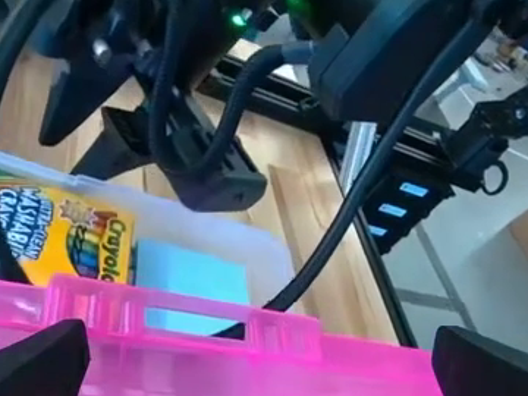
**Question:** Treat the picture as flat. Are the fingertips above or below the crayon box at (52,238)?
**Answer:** below

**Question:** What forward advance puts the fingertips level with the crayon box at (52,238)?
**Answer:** ~15.9 centimetres

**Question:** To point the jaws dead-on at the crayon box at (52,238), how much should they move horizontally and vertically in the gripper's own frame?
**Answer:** left by 10.9 centimetres / down by 2.1 centimetres

